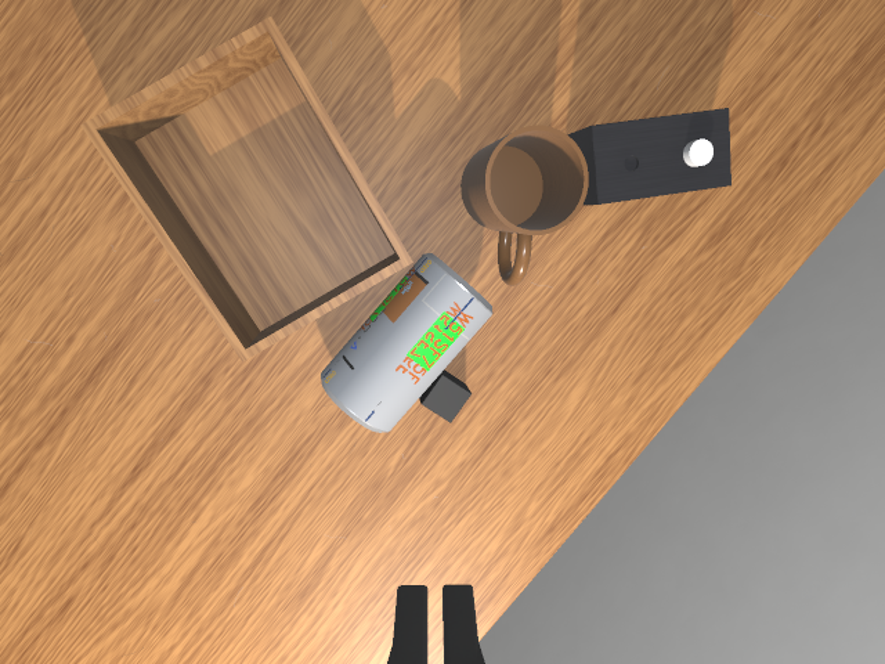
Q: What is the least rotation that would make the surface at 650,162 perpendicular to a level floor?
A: 90°
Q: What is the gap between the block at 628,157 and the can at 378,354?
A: 4.0 inches
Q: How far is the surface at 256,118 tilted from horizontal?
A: 0°
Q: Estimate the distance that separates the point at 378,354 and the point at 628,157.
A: 8.7 inches
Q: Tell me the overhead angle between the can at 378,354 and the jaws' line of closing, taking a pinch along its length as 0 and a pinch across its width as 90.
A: 48°
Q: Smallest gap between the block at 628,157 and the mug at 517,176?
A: 0.8 inches
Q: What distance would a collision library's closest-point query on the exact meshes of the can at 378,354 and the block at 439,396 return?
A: 0.2 inches
